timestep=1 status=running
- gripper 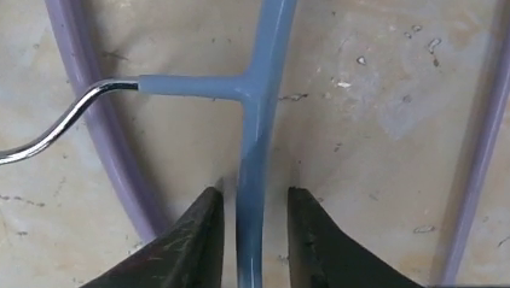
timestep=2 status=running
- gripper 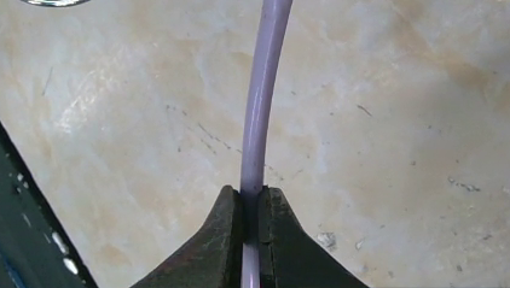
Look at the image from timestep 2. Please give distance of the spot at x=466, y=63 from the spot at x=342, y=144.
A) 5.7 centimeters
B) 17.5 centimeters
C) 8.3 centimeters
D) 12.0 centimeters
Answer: A
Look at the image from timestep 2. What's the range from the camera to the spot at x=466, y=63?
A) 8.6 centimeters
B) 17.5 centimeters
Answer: B
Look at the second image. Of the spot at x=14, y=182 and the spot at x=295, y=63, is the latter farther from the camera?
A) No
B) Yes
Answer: A
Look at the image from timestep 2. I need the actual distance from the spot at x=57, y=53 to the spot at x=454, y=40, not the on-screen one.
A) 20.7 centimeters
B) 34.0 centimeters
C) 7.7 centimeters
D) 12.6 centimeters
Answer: A
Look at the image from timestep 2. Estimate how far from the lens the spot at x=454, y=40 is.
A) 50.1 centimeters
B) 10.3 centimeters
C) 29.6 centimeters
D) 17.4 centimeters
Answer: D
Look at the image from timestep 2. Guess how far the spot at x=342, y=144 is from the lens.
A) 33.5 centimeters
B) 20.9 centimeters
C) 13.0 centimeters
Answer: B
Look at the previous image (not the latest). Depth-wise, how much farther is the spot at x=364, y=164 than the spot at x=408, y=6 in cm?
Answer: 2.0 centimeters.
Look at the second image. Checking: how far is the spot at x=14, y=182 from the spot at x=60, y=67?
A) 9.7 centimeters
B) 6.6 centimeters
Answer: A
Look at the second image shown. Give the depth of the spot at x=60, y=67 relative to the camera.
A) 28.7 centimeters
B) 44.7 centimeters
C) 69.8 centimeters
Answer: A
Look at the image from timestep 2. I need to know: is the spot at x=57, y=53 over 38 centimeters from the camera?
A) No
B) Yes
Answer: A
